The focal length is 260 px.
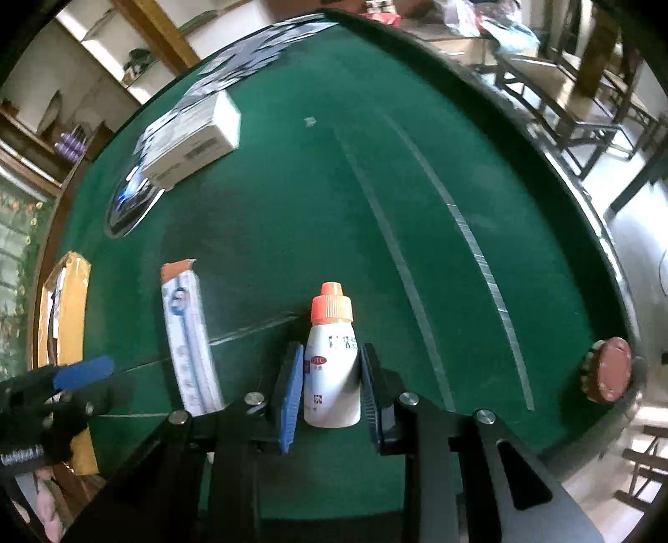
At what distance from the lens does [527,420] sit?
3.83 inches

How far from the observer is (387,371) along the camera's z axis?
97 mm

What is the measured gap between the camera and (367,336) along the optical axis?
137mm

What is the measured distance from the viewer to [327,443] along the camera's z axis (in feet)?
0.412

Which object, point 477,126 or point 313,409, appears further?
point 477,126

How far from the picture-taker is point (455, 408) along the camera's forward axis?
11.3cm

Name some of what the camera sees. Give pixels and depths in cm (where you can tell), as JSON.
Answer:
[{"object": "brown round lid", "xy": [611, 369]}, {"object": "green table", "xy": [334, 200], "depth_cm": 16.7}, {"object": "small white bottle", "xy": [331, 376], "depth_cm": 10.6}]

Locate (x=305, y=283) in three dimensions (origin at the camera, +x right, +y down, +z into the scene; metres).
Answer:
(-0.016, 0.000, 0.156)

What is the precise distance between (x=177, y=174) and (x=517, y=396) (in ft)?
1.092

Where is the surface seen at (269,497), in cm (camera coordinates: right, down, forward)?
(-4.1, 14.0, 12.2)

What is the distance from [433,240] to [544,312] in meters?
0.082

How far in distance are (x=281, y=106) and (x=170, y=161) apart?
0.417 feet

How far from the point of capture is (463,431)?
0.064m

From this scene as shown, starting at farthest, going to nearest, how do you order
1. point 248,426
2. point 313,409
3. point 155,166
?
point 155,166, point 313,409, point 248,426

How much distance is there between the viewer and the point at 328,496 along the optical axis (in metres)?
0.115

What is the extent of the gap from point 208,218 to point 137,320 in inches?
4.77

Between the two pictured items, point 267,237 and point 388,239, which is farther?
point 267,237

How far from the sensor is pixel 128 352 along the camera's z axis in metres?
0.188
